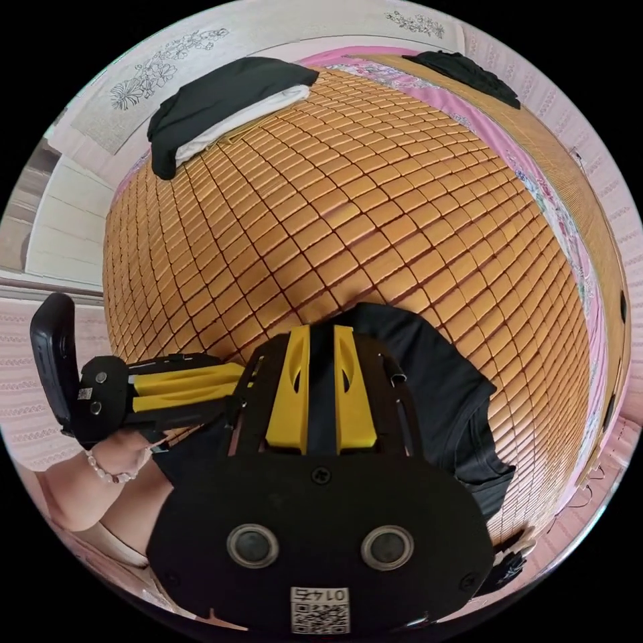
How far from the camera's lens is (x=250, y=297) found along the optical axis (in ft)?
0.651

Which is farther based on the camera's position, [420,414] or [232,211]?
[232,211]

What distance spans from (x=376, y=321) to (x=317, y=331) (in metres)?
0.059

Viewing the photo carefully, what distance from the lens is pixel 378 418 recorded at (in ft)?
0.210

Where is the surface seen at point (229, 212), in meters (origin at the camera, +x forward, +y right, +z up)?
(0.207, -0.126, 0.157)

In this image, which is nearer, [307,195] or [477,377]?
[477,377]

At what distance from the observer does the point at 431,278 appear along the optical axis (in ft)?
0.569

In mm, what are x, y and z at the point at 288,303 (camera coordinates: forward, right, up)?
(192, -36, 27)

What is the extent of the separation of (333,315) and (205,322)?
6.15 inches

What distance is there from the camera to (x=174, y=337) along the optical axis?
21.2 cm

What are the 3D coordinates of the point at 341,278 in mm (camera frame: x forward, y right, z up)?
(186, 19, 51)

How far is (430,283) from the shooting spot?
0.570 feet

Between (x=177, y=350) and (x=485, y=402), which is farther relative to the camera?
(x=177, y=350)

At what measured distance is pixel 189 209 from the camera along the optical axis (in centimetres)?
22.0

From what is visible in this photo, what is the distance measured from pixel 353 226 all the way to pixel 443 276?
0.364ft

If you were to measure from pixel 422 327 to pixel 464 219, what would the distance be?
0.153 meters

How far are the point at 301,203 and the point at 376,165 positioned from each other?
0.370ft

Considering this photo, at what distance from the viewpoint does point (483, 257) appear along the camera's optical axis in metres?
0.165

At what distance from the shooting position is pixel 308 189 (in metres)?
0.192

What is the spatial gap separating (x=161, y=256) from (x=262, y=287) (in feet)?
0.687

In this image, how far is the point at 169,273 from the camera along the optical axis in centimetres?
21.8
